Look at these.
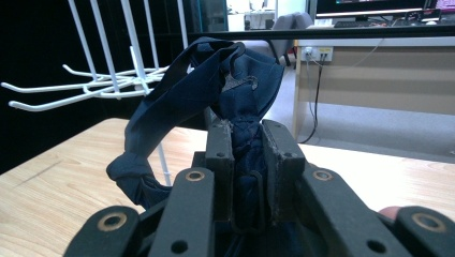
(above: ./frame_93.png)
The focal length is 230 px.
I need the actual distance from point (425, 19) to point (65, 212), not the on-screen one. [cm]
196.1cm
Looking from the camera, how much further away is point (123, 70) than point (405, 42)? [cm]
25.3cm
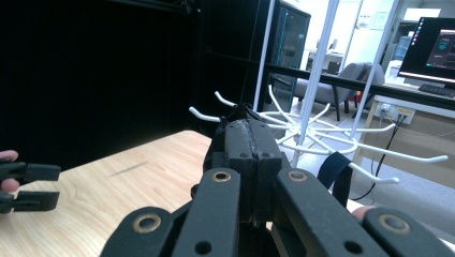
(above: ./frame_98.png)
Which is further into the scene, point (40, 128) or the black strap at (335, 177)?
point (40, 128)
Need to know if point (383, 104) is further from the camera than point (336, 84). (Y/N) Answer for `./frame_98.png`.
Y
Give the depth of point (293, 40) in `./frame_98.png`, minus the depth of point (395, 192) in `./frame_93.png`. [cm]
136.3cm
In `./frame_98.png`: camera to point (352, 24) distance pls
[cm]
403.1cm
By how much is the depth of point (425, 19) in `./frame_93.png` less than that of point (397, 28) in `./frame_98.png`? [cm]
222.9cm
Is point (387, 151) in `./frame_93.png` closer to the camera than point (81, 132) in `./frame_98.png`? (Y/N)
N
